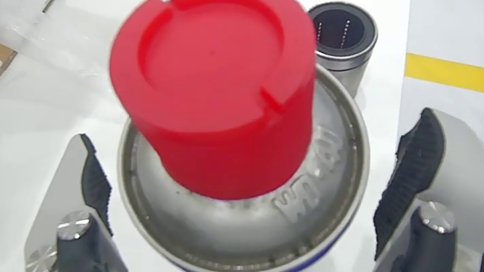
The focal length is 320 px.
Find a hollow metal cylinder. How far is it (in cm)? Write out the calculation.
Pixel: (344, 28)
Opposite edges: (338, 2), (356, 92)
Apparent size = sqrt((356 - 338)^2 + (92 - 2)^2) = 92 px
Physical size: about 6.6 cm
Depth = focal length * physical size / apparent size = 320 * 6.6 / 92 = 23.0 cm
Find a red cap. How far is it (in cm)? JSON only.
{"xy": [212, 72], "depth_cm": 5.1}
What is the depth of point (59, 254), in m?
0.077
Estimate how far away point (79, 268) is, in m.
0.073
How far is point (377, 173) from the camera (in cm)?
23.5
